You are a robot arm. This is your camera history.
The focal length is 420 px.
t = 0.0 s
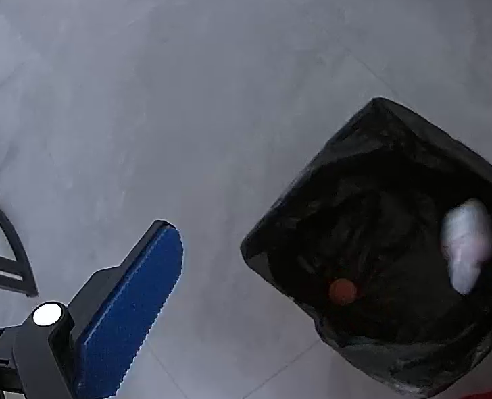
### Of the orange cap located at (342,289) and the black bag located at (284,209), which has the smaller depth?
the black bag

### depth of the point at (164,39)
roughly 102.0 cm

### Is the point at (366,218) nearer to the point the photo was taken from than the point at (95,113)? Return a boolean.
true

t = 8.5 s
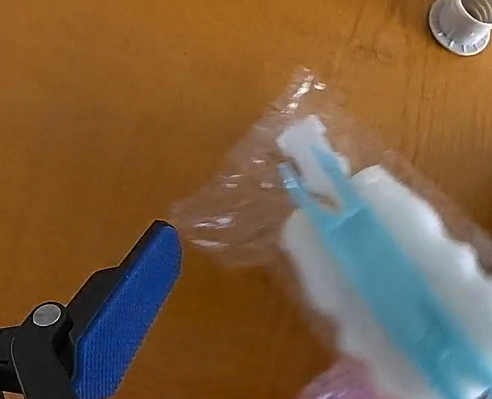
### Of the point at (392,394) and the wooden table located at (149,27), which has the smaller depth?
the point at (392,394)

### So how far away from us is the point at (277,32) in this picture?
roughly 17.1 cm

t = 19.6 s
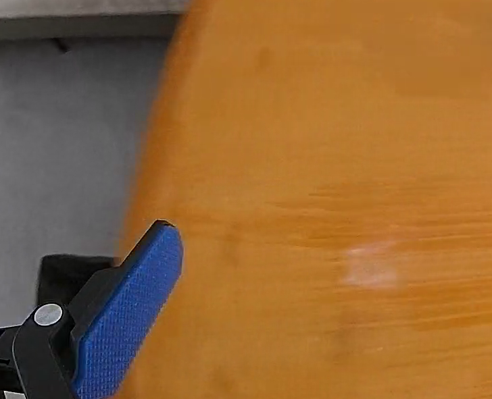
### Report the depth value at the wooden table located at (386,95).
roughly 24.9 cm

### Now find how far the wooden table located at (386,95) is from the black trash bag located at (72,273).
roughly 77.5 cm

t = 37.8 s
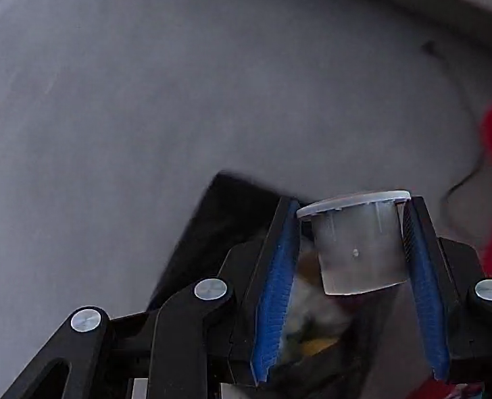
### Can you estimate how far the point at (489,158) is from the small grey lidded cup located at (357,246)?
roughly 94.7 cm

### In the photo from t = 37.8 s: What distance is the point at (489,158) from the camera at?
roughly 86.8 cm

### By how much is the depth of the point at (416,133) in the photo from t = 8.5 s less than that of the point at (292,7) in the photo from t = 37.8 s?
96.2 cm

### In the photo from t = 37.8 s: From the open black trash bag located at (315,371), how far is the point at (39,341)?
roughly 66.6 cm

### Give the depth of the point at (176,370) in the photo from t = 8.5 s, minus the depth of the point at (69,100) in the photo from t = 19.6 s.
-106.9 cm

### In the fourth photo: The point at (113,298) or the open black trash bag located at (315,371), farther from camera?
the point at (113,298)

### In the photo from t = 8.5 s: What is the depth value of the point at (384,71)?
roughly 16.8 cm

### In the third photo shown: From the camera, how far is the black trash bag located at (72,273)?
roughly 82.6 cm

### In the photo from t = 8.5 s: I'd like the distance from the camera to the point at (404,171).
roughly 16.4 cm

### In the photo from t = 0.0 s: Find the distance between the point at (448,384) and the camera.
roughly 46.2 cm

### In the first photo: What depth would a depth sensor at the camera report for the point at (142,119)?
roughly 96.3 cm

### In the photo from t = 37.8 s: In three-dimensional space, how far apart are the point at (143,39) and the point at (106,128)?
roughly 30.6 cm

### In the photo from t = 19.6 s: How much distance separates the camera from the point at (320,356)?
roughly 20.6 cm

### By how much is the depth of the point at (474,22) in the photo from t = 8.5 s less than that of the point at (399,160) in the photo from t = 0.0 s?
52.2 cm

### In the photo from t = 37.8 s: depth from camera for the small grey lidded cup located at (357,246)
roughly 10.1 cm

